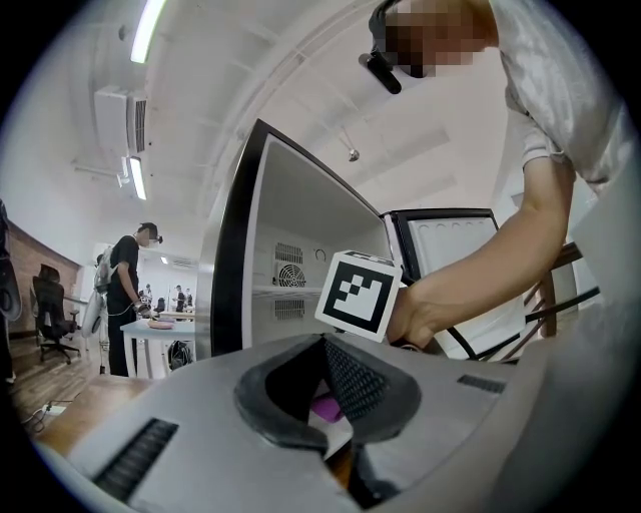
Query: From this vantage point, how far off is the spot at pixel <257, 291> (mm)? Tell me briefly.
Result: About 149 millimetres.
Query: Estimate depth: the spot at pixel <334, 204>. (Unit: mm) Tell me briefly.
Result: I'd estimate 333 millimetres.
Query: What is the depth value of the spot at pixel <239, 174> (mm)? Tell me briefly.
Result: 126 millimetres from the camera.
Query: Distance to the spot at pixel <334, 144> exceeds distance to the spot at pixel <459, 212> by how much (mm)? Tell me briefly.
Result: Roughly 2024 millimetres.
